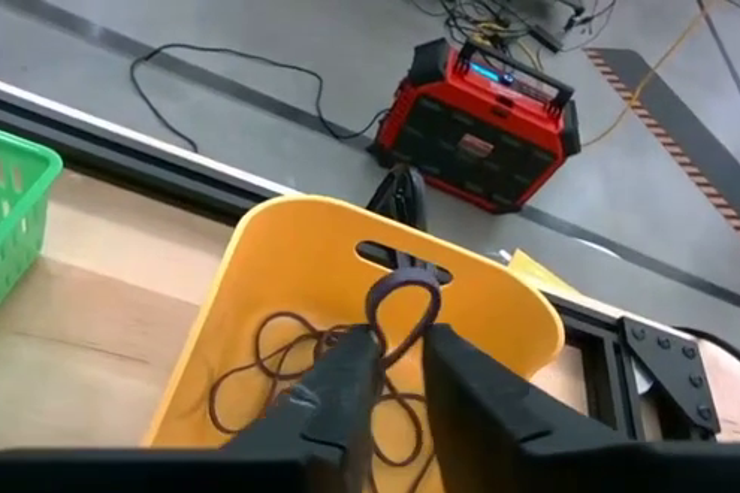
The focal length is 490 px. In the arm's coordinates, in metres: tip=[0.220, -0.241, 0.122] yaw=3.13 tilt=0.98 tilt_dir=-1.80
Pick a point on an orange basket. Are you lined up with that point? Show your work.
Orange basket: pixel (293, 269)
Where the gripper would land if lowered straight down: (293, 465)
Gap right in the picture ≈ -0.013 m
Gap up in the picture ≈ 0.079 m
Picture right, in the arm's axes = (cos(yaw), sin(yaw)) = (cos(3.13), sin(3.13)) = (-1.000, 0.012)
Picture up, in the arm's axes = (-sin(yaw), cos(yaw)) = (-0.012, -1.000)
Move = gap right × picture right + gap up × picture up = -0.013 × (-1.000, 0.012) + 0.079 × (-0.012, -1.000) = (0.012, -0.079) m
New position = tip + move = (0.220, -0.241) + (0.012, -0.079) = (0.232, -0.320) m
Distance to move = √(0.012² + (-0.079)²) = 0.080 m
Lined up (within 0.02 m)? 0.080 ≥ 0.02, so no
